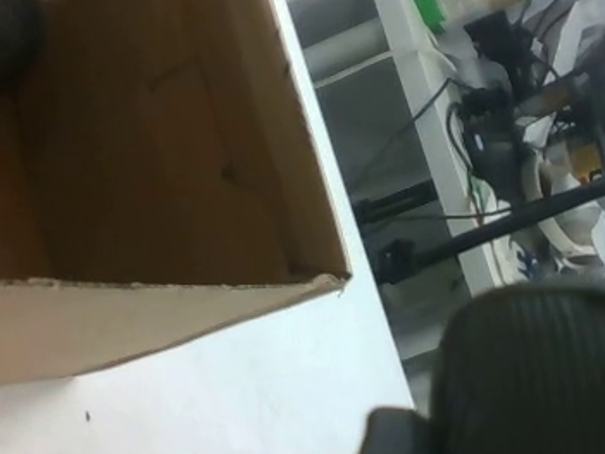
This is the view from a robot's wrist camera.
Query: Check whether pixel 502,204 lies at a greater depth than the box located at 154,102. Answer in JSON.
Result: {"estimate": true}
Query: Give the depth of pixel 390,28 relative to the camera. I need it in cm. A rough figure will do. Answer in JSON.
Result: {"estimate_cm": 129}
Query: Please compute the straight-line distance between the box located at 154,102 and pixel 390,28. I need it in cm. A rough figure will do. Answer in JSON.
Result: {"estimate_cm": 93}
